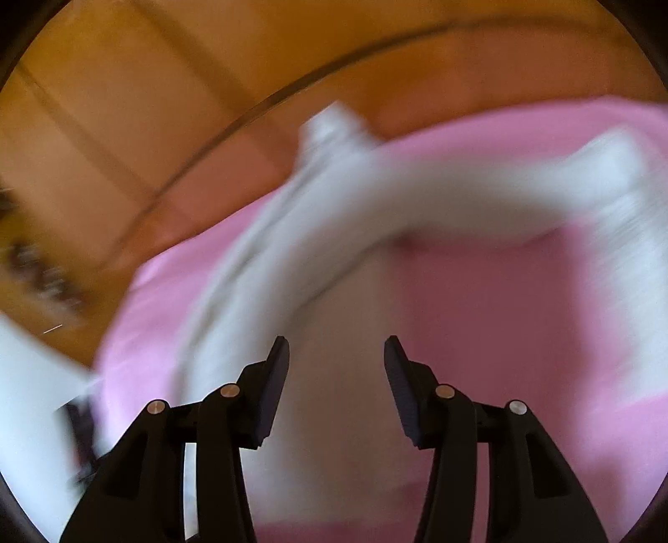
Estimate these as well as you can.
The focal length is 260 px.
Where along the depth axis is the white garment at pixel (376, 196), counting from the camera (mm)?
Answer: 302 millimeters.
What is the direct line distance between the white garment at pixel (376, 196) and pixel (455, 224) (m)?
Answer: 0.104 meters.
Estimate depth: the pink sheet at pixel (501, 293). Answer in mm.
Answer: 196 millimeters.
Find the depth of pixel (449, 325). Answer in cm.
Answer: 20.6 centimeters.
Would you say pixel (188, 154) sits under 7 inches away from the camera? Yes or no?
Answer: No.
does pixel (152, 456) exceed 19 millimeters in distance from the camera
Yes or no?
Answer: Yes.
